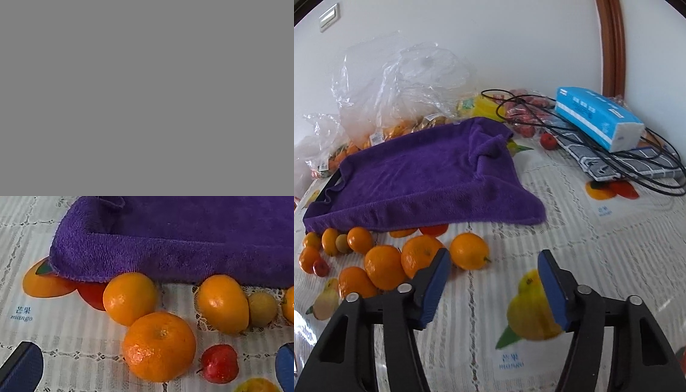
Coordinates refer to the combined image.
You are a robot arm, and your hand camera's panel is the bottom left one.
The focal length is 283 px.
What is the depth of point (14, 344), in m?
0.162
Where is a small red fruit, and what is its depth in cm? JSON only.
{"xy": [219, 362], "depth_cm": 15.1}
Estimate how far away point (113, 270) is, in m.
0.189
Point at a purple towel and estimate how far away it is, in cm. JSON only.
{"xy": [234, 203], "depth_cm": 28.2}
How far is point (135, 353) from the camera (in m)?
0.147
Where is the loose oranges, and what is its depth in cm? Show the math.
Location: (159, 346)
Opposite edges: (126, 362), (193, 332)
Size in pixels = √((193 - 126)² + (362 - 332)²) = 73 px
Physical size ≈ 4.1 cm
Depth = focal length × physical size / size in pixels = 283 × 4.1 / 73 = 15.9 cm
